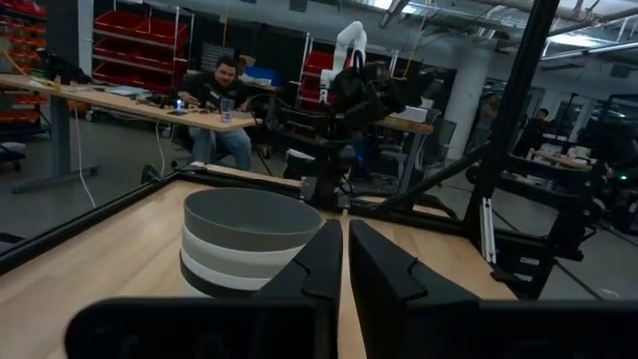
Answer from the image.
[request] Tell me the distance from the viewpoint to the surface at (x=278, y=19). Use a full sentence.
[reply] From the lens, the surface at (x=278, y=19) is about 4.64 meters away.
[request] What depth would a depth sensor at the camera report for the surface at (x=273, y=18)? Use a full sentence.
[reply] The z-distance from the camera to the surface at (x=273, y=18) is 4.64 meters.
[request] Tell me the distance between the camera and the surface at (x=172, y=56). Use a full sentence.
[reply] The distance from the camera to the surface at (x=172, y=56) is 4.27 meters.
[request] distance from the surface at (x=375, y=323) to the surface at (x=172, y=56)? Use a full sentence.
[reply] A straight line from the surface at (x=375, y=323) to the surface at (x=172, y=56) would be 4.95 meters long.
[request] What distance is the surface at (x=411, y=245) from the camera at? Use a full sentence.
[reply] The surface at (x=411, y=245) sits 0.69 meters from the camera.
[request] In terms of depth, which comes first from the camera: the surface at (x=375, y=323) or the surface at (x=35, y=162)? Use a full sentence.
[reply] Between the surface at (x=35, y=162) and the surface at (x=375, y=323), the nearer to the camera turns out to be the surface at (x=375, y=323).
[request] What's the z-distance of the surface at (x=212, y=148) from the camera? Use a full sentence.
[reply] The estimated depth of the surface at (x=212, y=148) from the camera is 2.52 meters.
